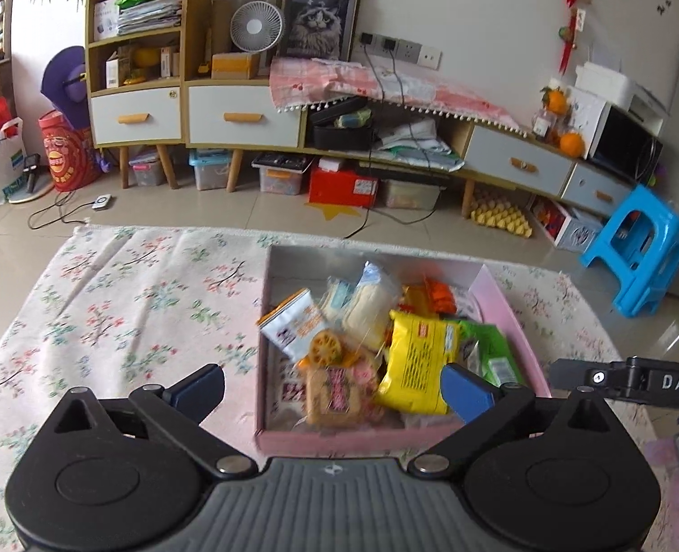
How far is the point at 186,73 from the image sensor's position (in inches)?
32.03

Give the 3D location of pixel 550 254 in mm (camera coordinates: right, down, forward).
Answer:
(858, -95, 1164)

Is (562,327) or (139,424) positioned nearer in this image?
(139,424)

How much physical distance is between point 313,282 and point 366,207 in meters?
0.83

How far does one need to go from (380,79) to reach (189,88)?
585 mm

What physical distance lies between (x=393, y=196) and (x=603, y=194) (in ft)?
3.06

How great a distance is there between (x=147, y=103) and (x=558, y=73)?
156.0 cm

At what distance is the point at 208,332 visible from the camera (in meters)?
0.29

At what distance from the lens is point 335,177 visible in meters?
1.06

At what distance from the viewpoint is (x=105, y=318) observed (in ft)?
0.90

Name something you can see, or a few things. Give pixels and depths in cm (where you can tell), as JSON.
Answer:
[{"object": "blue stool", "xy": [640, 251]}, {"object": "floral cloth", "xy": [132, 306], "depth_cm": 29.0}, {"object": "pink box", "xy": [348, 441], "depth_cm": 20.1}, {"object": "yellow packet", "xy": [418, 360], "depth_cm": 23.3}, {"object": "long low cabinet", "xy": [244, 116], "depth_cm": 90.3}, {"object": "green packet", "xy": [492, 355], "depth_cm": 26.5}]

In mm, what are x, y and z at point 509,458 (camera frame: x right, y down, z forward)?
(36, 38, 56)

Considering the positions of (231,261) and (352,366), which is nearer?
(352,366)

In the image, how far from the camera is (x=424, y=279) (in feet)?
1.21

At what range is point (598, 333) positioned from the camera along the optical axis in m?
0.37

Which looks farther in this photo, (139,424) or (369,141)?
(369,141)

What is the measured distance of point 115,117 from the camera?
84.6cm

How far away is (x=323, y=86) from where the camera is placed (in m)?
0.86
